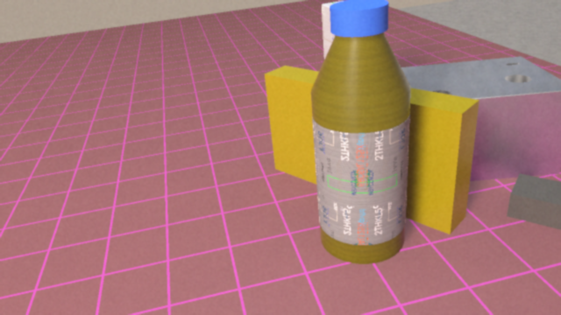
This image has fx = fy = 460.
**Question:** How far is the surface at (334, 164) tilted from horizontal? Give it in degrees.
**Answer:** 90

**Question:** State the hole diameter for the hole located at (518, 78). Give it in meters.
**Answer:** 0.018

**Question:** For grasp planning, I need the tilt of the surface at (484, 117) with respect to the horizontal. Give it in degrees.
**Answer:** 90

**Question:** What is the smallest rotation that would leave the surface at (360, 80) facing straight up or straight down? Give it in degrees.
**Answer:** 64

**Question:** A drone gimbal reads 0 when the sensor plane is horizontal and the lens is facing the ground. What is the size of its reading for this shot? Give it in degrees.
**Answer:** 62

